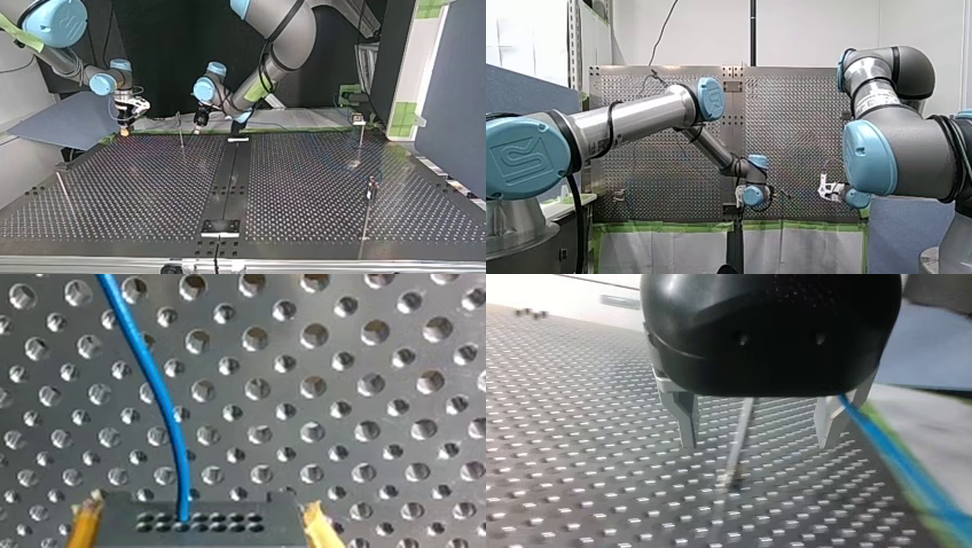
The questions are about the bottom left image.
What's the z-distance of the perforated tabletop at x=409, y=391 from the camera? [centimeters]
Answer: 22.1 centimeters
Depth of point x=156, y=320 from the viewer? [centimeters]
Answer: 20.9 centimeters
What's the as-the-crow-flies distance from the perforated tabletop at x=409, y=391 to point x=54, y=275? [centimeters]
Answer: 13.1 centimeters
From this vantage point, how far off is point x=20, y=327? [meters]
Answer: 0.211 meters
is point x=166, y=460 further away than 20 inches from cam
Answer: nope
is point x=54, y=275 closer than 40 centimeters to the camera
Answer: yep
